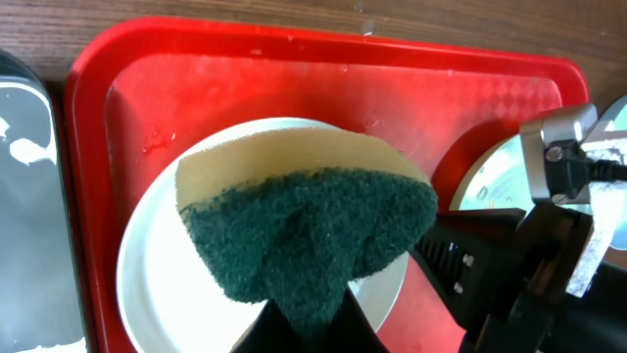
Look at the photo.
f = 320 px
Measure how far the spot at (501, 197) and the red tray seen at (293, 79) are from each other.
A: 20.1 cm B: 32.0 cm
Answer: A
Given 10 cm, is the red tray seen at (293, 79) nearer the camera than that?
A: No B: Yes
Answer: A
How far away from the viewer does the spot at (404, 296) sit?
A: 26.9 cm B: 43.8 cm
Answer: A
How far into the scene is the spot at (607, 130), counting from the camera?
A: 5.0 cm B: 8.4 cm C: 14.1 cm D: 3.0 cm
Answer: C
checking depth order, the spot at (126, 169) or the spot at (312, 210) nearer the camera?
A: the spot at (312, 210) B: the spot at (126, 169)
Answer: A
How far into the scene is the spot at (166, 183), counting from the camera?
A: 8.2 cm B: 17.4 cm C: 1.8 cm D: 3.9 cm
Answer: B
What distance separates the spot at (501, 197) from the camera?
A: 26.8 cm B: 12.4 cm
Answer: A
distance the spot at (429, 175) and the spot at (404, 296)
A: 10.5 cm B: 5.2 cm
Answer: A
